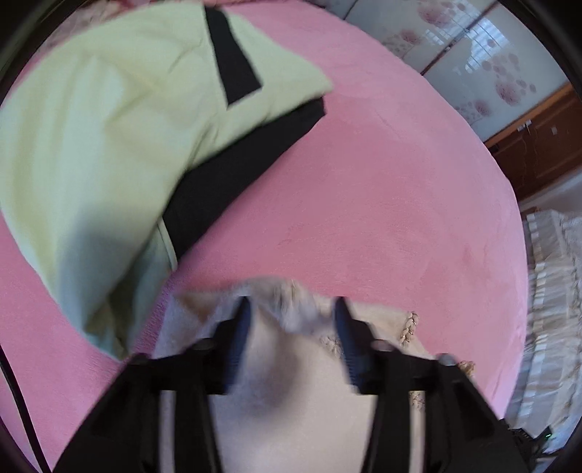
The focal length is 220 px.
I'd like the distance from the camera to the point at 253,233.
20.8 centimetres
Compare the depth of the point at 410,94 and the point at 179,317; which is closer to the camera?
The point at 179,317
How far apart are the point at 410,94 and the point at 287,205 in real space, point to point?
63.7 centimetres
